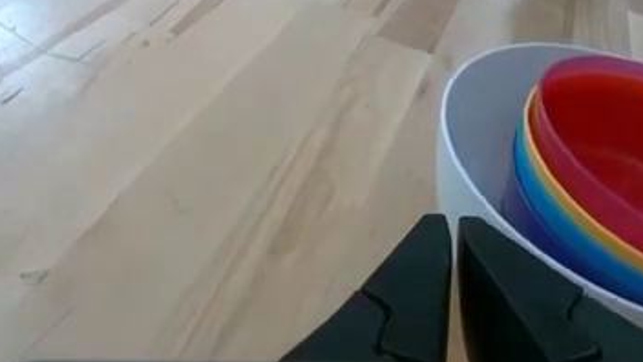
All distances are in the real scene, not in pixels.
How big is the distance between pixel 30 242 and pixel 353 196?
12.7cm

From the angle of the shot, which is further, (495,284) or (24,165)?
(24,165)

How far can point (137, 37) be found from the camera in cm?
33.7

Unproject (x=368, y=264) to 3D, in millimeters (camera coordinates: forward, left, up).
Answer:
(244, -20, -34)

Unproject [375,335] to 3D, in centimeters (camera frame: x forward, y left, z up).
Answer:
(6.4, -0.6, -1.6)

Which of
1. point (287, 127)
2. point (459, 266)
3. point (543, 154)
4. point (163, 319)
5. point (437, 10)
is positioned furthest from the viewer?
point (437, 10)

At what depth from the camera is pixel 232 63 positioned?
0.332 metres

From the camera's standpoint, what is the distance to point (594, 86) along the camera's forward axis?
0.803 ft

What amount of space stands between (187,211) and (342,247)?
65mm

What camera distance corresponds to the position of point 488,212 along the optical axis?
186 mm

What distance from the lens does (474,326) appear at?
8.9 centimetres

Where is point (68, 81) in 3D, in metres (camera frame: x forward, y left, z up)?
(0.303, 0.121, 0.049)

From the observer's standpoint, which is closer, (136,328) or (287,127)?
(136,328)

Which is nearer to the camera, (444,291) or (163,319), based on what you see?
(444,291)

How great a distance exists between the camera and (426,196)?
275mm

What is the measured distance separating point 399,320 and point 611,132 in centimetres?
22.9

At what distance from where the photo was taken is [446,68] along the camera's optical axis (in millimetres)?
357

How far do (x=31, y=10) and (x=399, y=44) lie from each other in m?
0.210

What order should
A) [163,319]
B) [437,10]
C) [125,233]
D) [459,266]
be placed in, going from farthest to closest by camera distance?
[437,10] → [125,233] → [163,319] → [459,266]

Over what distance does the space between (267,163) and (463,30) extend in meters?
0.196

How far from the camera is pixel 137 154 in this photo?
273mm

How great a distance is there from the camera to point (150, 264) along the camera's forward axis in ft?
0.763

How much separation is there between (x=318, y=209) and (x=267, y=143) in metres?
0.047
